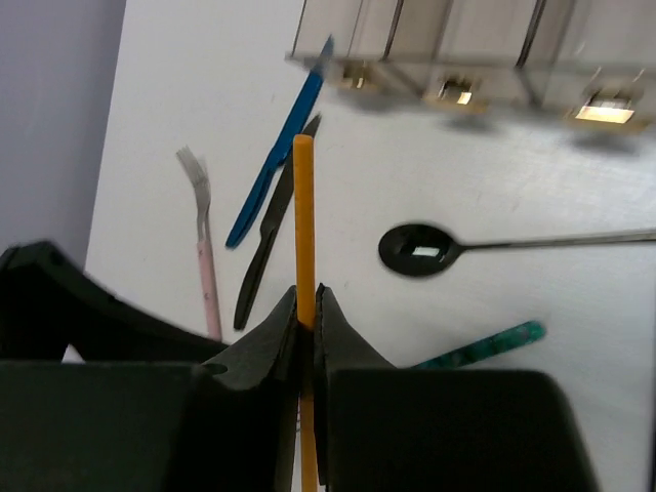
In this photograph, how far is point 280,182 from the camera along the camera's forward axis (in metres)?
0.366

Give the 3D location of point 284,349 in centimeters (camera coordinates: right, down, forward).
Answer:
(-1.0, 2.2, 9.0)

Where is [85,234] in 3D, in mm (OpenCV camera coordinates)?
(-381, -28, 625)

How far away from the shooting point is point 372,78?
27.6 cm

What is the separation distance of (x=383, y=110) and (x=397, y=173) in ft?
0.171

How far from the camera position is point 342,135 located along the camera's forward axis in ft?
1.084

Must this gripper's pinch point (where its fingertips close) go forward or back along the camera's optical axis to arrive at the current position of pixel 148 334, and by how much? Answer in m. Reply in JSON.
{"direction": "forward", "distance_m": 0.042}

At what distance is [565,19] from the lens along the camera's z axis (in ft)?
0.775

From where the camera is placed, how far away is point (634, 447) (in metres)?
0.216

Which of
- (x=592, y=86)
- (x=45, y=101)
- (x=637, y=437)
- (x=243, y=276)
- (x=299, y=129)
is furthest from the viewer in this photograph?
(x=45, y=101)

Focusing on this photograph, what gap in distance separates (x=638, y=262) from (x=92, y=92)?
664 millimetres

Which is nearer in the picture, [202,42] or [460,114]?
[460,114]

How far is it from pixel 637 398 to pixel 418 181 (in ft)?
0.597

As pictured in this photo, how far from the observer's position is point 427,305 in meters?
0.286

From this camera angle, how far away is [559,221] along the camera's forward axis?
239 millimetres

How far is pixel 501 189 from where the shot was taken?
258 millimetres

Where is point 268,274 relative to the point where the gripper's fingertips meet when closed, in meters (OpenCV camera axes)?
(-0.050, 0.004, 0.227)

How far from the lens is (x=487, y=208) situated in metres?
0.263

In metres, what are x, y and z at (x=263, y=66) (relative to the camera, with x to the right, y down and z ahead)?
(-0.062, -0.179, 0.384)

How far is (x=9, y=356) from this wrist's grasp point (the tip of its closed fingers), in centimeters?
11.6

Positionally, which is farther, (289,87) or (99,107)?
(99,107)

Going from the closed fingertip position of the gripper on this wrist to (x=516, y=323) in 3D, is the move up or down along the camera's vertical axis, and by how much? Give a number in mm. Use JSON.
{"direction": "down", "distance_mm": 28}

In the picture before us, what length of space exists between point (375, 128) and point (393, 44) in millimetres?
80

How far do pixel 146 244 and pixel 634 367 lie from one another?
49.2 cm

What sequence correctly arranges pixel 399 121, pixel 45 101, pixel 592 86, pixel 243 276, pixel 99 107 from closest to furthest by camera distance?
pixel 592 86 < pixel 399 121 < pixel 243 276 < pixel 45 101 < pixel 99 107

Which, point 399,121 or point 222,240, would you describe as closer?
point 399,121

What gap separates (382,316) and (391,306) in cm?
1.0
